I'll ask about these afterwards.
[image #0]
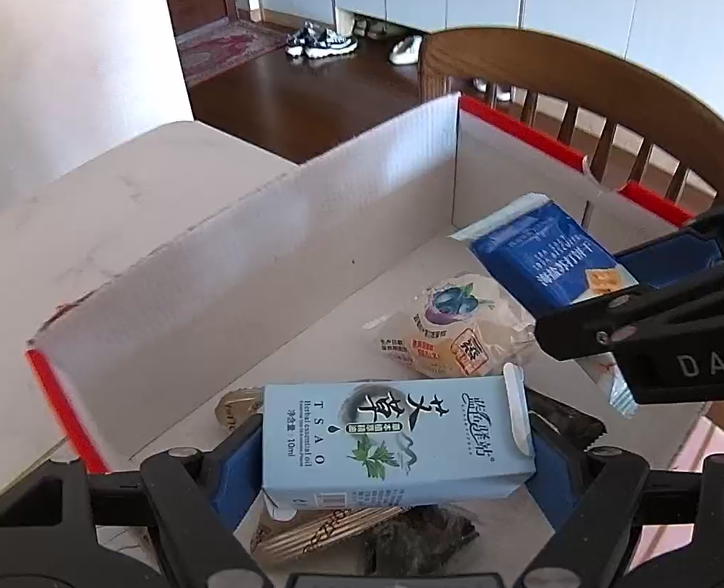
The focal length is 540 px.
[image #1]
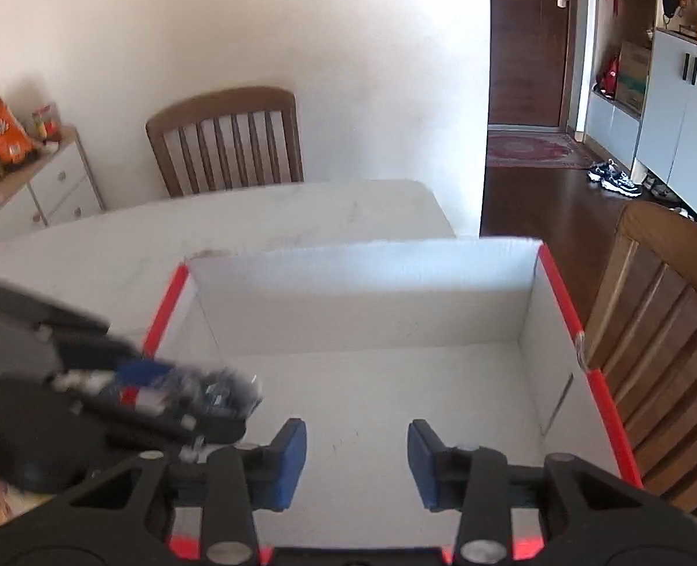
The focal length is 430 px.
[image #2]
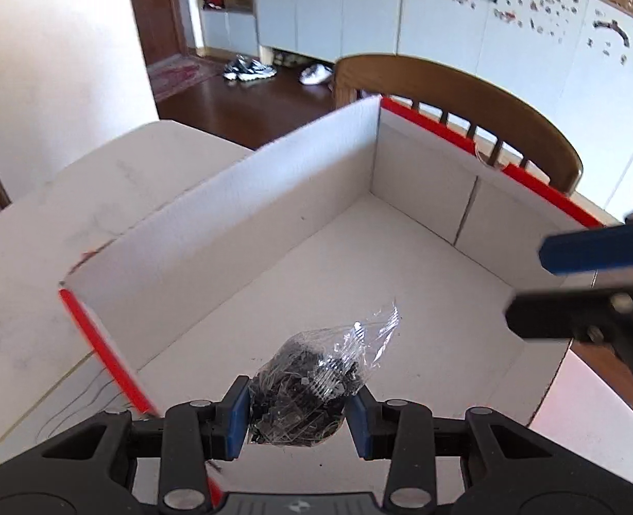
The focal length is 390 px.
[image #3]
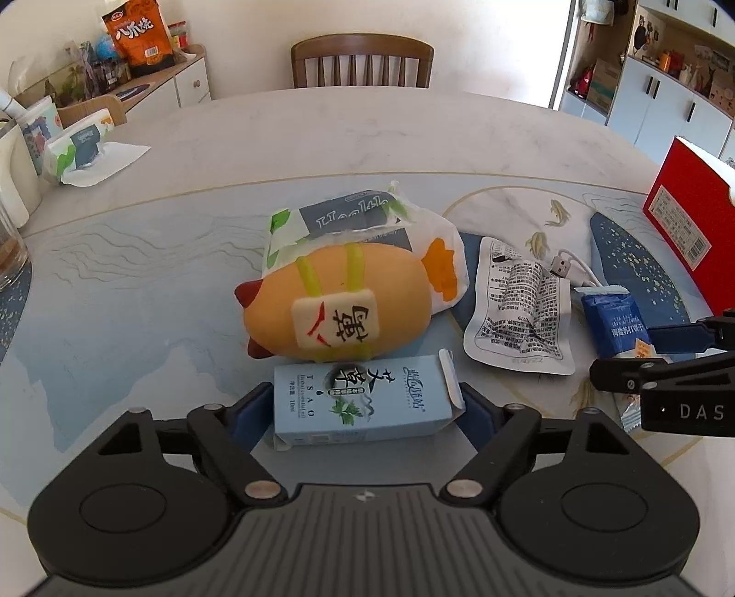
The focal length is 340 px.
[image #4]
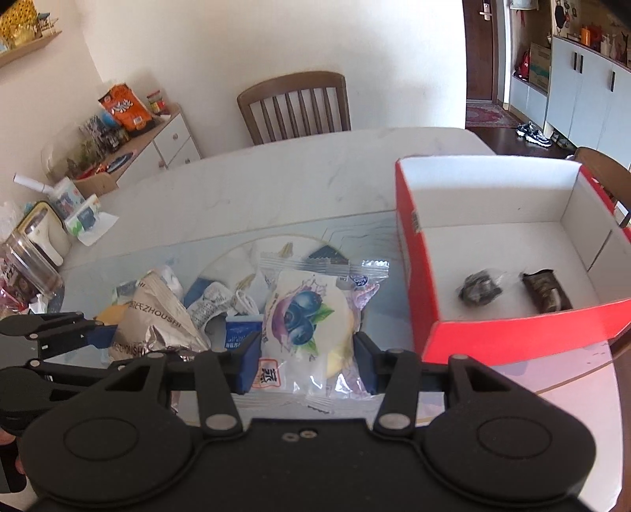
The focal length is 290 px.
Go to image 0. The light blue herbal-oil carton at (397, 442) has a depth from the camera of 0.126 m.
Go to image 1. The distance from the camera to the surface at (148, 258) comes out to 0.538 m.
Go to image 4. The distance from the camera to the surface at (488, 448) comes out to 0.043 m.
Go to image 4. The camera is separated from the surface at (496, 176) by 0.299 m.
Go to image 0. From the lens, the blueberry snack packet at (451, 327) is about 0.278 m away.
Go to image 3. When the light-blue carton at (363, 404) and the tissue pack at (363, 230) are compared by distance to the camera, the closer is the light-blue carton.
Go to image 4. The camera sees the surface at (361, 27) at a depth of 0.851 m.
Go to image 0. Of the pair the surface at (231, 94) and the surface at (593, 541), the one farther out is the surface at (231, 94).
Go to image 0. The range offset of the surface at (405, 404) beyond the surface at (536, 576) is 0.072 m.
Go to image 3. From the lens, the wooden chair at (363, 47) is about 0.870 m away.
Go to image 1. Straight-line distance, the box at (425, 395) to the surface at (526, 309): 0.111 m.
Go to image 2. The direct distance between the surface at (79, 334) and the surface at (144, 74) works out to 1.087 m.
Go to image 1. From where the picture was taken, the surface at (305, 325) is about 0.362 m away.
